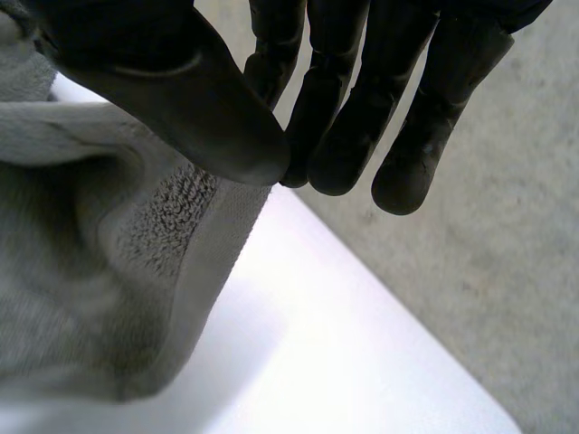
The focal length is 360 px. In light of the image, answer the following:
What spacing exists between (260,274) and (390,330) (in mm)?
240

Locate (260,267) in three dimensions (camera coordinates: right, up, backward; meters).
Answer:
(-0.036, -0.072, -0.485)

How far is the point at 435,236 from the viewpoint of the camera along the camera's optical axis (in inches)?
24.53

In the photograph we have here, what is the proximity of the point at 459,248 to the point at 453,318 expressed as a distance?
129mm

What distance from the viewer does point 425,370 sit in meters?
0.534

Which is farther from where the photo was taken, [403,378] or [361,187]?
[361,187]

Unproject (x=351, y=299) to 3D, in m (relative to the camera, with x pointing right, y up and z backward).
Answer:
(0.102, -0.134, -0.558)

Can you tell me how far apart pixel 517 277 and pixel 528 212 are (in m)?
0.108

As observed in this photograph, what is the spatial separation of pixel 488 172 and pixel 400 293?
0.261 m

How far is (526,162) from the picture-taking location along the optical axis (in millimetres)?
550

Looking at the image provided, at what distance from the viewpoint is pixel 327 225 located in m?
0.704

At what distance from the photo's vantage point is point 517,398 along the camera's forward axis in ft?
1.981

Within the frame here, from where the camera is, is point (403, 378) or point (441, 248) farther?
point (441, 248)

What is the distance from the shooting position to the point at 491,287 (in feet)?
1.956

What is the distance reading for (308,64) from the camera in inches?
26.51

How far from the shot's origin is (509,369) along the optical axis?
602 mm

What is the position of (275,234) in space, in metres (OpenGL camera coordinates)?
(-0.017, -0.033, -0.566)

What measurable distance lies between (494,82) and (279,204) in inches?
15.72

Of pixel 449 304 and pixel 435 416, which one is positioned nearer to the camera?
pixel 435 416

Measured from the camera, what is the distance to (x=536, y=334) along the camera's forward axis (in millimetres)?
578

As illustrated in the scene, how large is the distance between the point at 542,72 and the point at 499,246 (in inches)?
10.69
